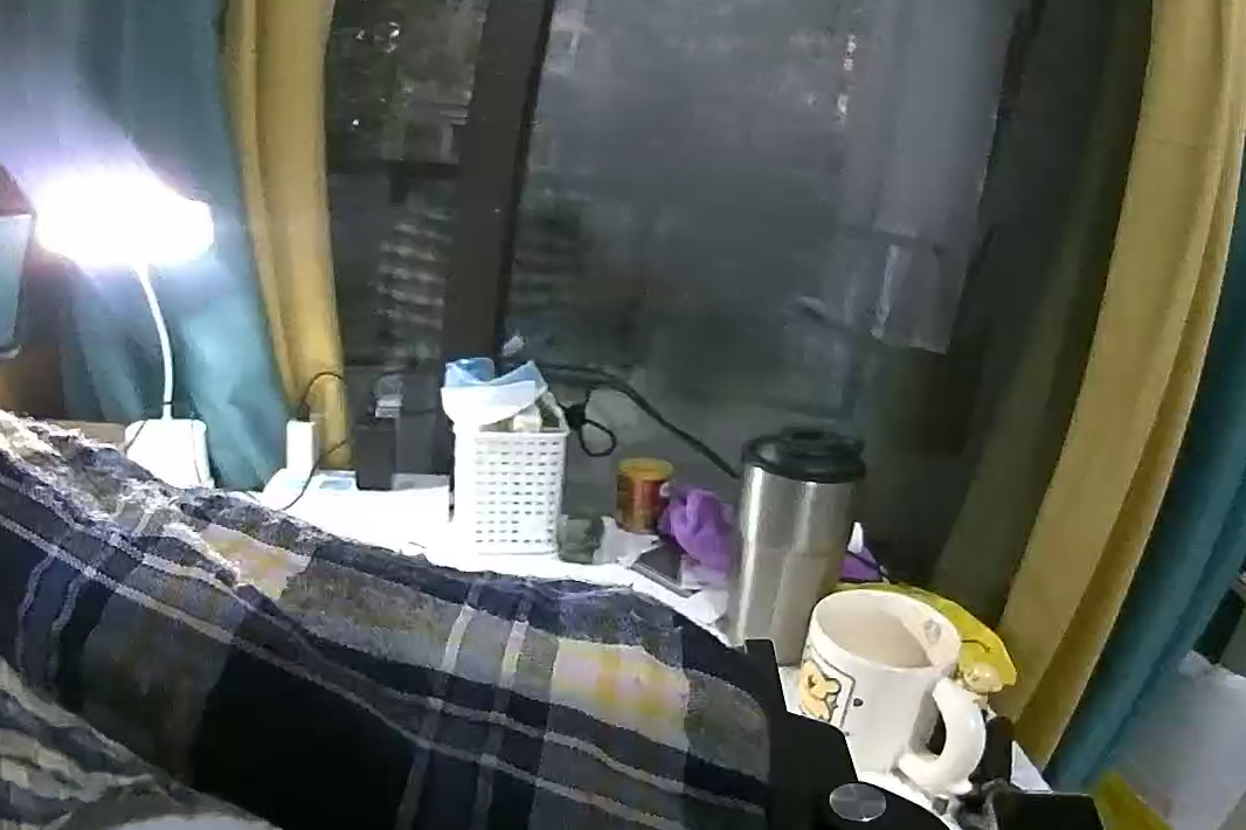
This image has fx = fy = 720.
Q1. Which is it in the photo: is the desk lamp to the left or to the right of the white basket at (509, 475)?
Options: right | left
A1. left

Q2. The white basket at (509, 475) stays where it is. Does the desk lamp need to move up or down in the image to get there?
Options: down | up
A2. down

Q3. Is the white basket at (509, 475) narrow enough for fingers limited to a 2.7 inches opening?
Options: Yes | No
A3. No

